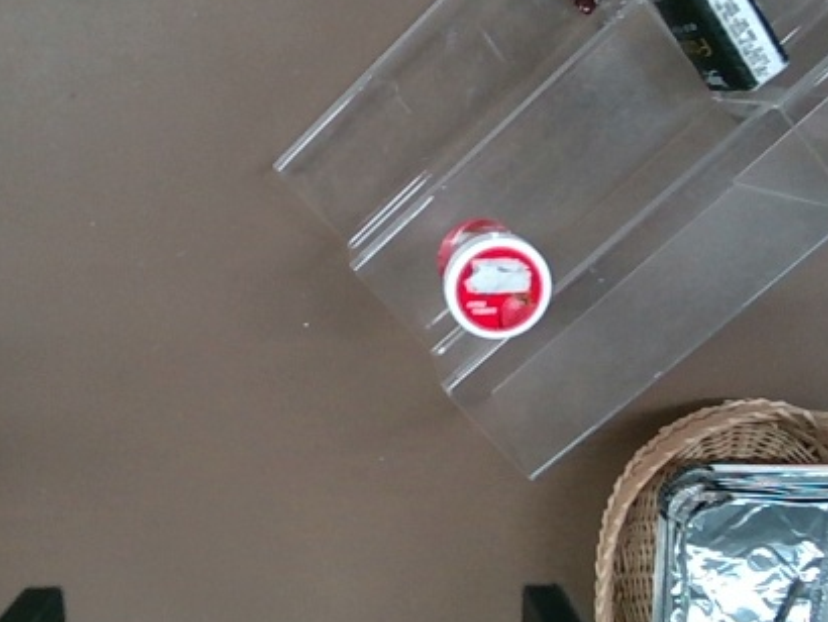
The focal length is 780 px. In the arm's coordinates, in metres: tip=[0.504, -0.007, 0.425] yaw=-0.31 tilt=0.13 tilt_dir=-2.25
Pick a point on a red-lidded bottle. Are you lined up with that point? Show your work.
Red-lidded bottle: at (497, 281)
Where the gripper would land: (359, 261)
Offset right in the picture: about 0.075 m
Offset up in the picture: about 0.010 m, after correcting for the viewing angle (in raw pixels, the point is below the landing spot)
Picture right, in the arm's axes = (cos(yaw), sin(yaw)) = (cos(-0.31), sin(-0.31)) = (0.952, -0.305)
Picture up, in the arm's axes = (-sin(yaw), cos(yaw)) = (0.305, 0.952)
Move = offset right * picture right + offset up * picture up = 0.075 * (0.952, -0.305) + 0.010 * (0.305, 0.952) = (0.074, -0.013) m
New position = tip + move = (0.504, -0.007) + (0.074, -0.013) = (0.578, -0.020) m
Distance to move = sqrt(0.074^2 + (-0.013)^2) = 0.075 m
Lined up (within 0.02 m)? 0.075 >= 0.02, so no
